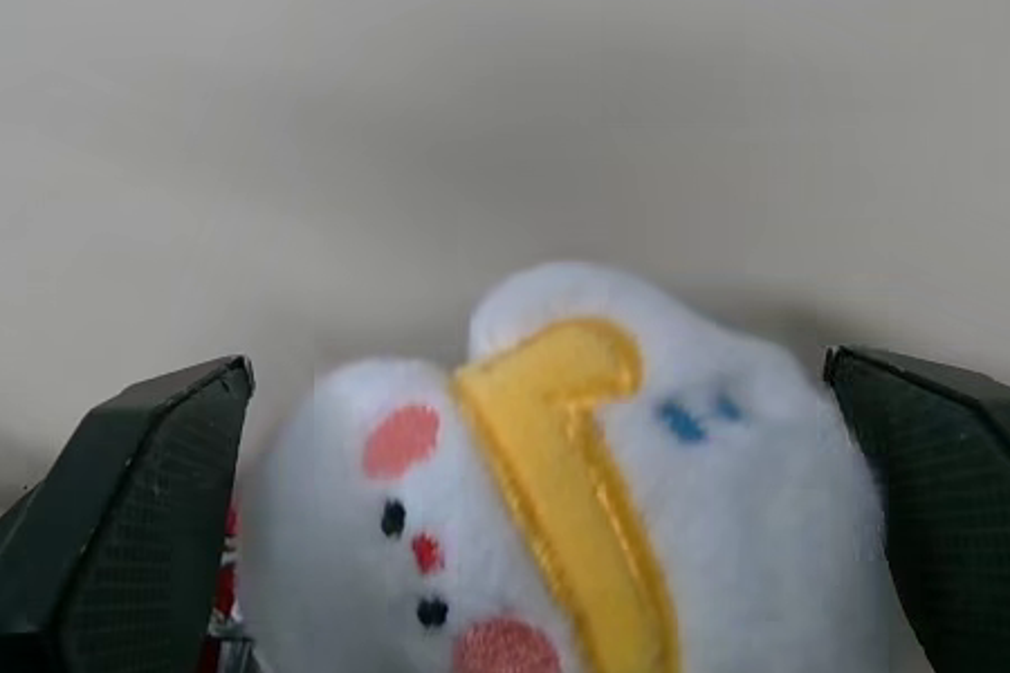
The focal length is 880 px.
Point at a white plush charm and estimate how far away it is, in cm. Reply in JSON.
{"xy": [564, 577], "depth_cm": 7.9}
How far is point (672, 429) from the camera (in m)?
0.085
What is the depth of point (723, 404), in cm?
8.6
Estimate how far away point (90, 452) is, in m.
0.072
